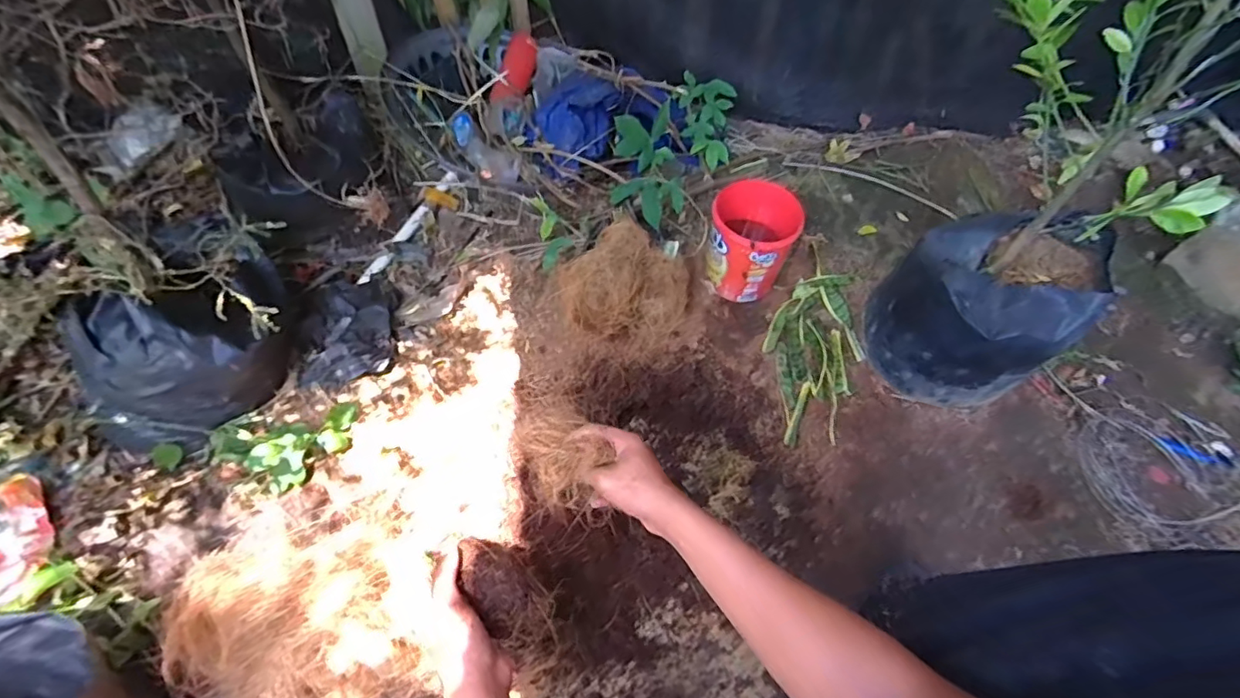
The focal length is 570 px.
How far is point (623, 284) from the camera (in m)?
0.88
